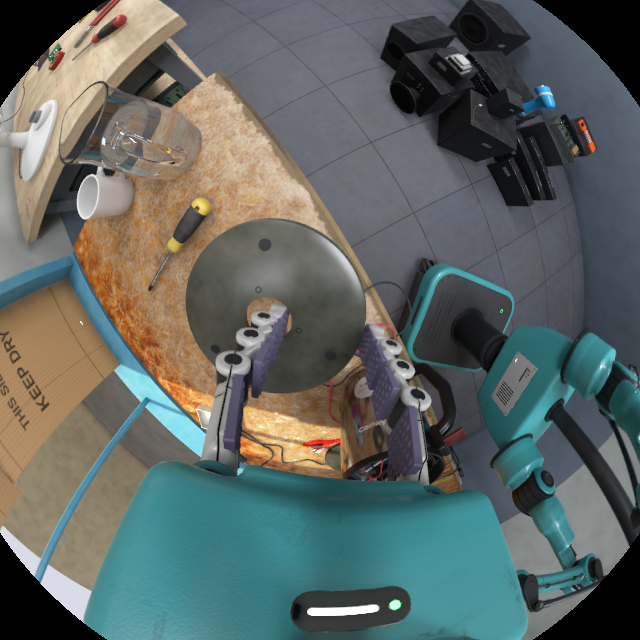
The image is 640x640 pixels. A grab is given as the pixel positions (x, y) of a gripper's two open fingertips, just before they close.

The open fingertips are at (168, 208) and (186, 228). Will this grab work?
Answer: No

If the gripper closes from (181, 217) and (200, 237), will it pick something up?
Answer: Yes

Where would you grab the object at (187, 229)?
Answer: [[174, 226], [210, 227]]

